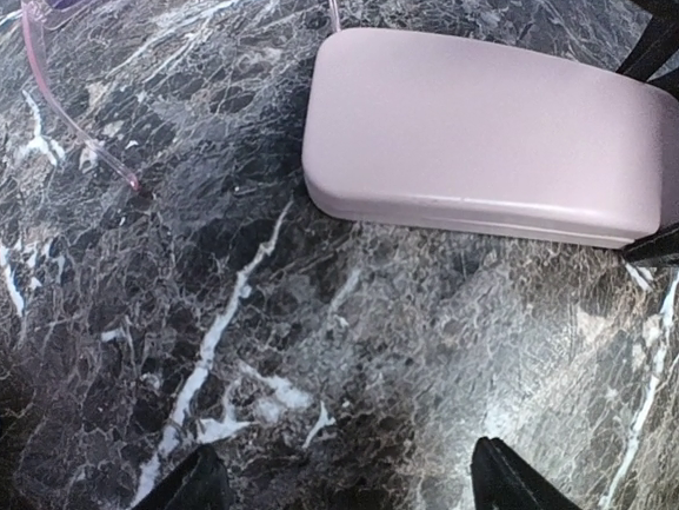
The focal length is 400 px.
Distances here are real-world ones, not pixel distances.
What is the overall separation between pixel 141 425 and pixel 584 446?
0.17 meters

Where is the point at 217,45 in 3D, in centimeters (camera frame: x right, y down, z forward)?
(-5.8, -9.8, 16.7)

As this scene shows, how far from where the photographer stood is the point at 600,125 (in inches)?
4.75

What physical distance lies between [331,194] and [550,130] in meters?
0.08

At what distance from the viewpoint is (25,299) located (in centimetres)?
14.2

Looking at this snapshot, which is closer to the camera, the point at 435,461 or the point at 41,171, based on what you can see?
the point at 435,461

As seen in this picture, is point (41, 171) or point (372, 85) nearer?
point (372, 85)

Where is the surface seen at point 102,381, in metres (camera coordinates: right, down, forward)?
(-0.092, 0.049, 0.134)

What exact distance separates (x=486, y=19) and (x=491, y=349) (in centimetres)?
15.6

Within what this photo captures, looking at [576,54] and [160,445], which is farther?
[576,54]

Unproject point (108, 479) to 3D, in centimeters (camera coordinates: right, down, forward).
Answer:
(-9.1, 8.9, 12.5)

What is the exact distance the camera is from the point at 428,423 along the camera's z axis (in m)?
0.13

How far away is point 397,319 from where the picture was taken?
0.452 feet

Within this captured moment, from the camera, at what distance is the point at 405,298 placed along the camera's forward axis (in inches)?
5.49

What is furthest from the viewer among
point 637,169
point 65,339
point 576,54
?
point 576,54

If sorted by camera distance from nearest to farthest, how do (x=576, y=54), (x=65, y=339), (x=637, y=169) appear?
(x=637, y=169) → (x=65, y=339) → (x=576, y=54)

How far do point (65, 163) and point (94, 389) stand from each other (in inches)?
4.06

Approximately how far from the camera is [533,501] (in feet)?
0.23

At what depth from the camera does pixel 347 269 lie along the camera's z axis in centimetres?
14.2

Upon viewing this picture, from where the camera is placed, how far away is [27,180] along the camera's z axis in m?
0.15

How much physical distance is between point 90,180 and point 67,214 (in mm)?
18

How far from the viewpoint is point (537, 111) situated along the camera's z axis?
0.12 meters

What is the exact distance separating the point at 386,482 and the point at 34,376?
0.502 feet
